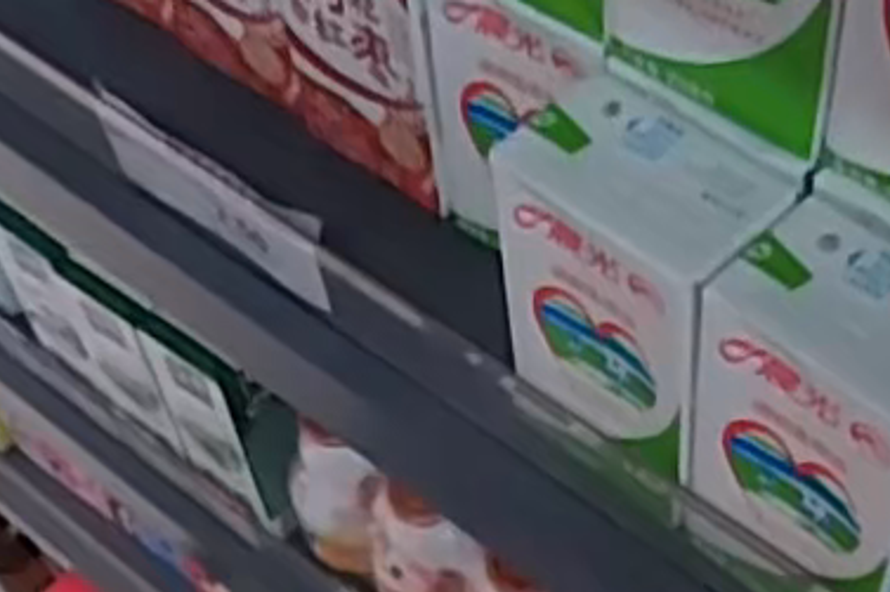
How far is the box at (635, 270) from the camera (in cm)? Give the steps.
Edges: (670, 107), (553, 402)
Actual size ≈ 8.4 cm
Size in the image = sqrt((670 - 553)^2 + (402 - 107)^2) = 317 px
Focal length ≈ 1500 px
Distance = focal length * actual size / size in the image = 1500 * 8.4 / 317 = 39.7 cm
